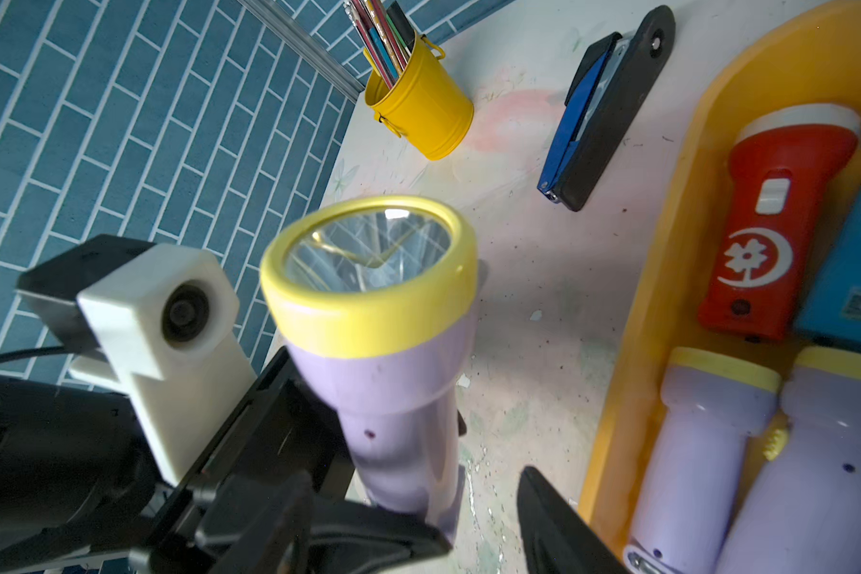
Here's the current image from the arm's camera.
move to the box at (x=663, y=248) in tool frame = right: 140 millimeters, up: 31 millimeters, forward: 109 millimeters
